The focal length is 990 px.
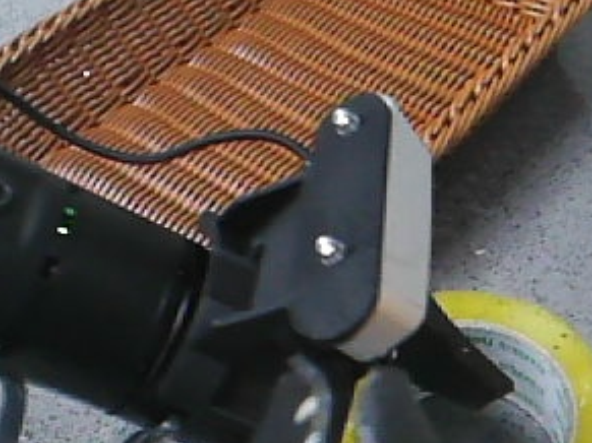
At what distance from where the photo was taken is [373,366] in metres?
0.265

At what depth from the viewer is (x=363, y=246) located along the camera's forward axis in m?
0.240

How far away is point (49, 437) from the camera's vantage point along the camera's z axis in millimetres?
453

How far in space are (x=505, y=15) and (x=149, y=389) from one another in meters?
0.395

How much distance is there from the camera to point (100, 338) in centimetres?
26.8

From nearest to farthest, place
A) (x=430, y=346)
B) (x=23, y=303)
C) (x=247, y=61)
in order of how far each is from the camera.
(x=23, y=303), (x=430, y=346), (x=247, y=61)

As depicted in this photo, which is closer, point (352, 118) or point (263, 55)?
point (352, 118)

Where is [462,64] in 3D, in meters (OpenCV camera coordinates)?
(0.096, -0.091, 0.567)

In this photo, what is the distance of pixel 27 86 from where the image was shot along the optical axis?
0.550 metres

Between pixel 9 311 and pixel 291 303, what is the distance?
0.238 ft

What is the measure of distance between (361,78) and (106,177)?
155mm

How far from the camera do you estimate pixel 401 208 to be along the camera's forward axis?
0.247 m

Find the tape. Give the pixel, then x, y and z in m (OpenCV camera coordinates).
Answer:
(566, 419), at (0.102, 0.075, 0.378)

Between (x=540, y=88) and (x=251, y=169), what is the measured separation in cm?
17.4

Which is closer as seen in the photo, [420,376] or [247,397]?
[247,397]

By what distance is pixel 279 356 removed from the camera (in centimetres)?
27.4

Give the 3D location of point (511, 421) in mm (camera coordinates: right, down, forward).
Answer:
(92, 85, 426)

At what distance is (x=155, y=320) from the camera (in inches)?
10.71
